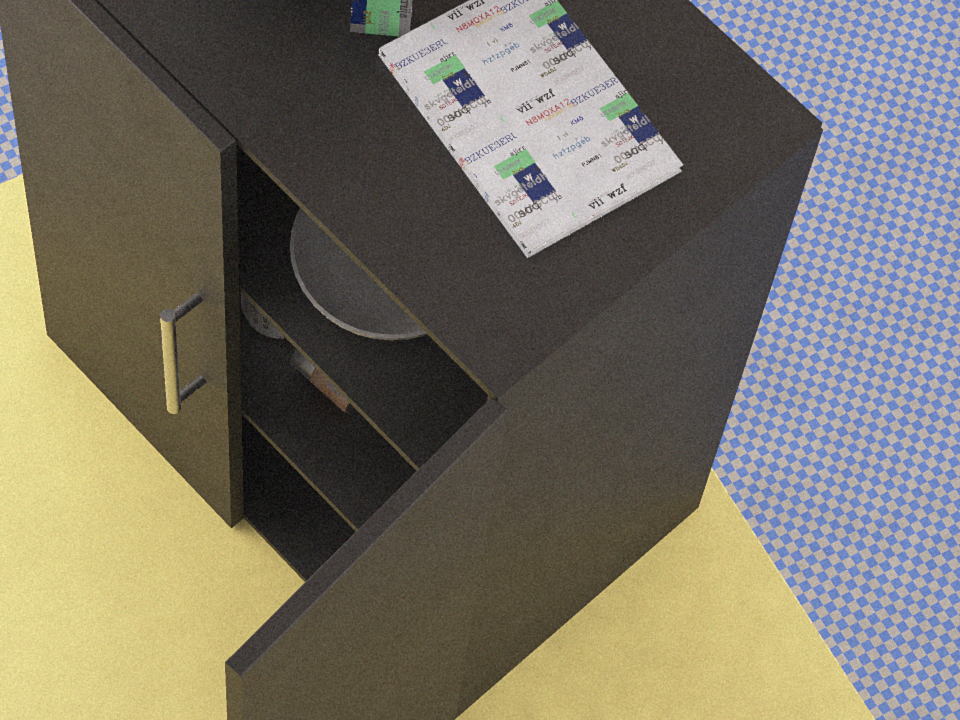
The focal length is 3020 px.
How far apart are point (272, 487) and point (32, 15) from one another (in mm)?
604

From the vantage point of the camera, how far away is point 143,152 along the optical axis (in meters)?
2.107

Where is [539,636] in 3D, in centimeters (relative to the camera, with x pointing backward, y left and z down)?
(-251.4, -5.0, 23.0)

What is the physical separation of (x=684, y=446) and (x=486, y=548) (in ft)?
0.926

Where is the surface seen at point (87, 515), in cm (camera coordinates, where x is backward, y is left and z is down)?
(-256.6, 33.3, 13.2)

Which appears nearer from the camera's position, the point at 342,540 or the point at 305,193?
the point at 305,193

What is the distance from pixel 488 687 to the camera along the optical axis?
2.513 meters

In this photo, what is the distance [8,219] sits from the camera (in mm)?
2683

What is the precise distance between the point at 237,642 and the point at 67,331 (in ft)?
0.996

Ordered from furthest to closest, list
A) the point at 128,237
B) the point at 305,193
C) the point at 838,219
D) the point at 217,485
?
the point at 838,219, the point at 217,485, the point at 128,237, the point at 305,193

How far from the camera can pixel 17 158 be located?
3.485 m

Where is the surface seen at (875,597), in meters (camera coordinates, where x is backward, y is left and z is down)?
(-3.316, -0.434, 0.261)

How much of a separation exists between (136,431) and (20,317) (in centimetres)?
15.0

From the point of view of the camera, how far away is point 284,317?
2172mm

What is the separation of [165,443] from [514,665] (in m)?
0.349

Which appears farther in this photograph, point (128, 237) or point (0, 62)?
point (0, 62)

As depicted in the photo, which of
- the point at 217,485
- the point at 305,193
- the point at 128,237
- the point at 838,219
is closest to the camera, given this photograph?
the point at 305,193

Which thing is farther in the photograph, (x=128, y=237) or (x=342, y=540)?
(x=342, y=540)

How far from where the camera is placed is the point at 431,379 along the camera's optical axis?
215.8 centimetres

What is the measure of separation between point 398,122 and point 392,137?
0.012m

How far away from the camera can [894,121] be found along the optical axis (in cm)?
358.0

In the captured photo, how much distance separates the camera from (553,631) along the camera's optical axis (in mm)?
2540

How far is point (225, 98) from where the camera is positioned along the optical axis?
2000 millimetres
